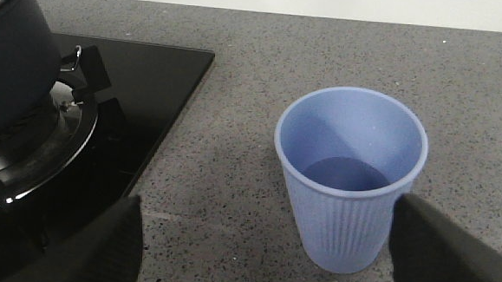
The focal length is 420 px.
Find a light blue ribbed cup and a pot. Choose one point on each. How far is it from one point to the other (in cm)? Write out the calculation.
Light blue ribbed cup: at (362, 124), depth ≈ 27.5 cm
Pot: at (25, 55), depth ≈ 31.7 cm
Offset across the image ≈ 24.6 cm
Depth offset = 31.7 - 27.5 = 4.2 cm
Total distance = sqrt(offset across the image^2 + depth offset^2) = sqrt(24.6^2 + 4.2^2) = 25.0 cm
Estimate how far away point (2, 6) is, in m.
0.288
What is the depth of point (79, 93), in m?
0.413
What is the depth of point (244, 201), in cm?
33.5
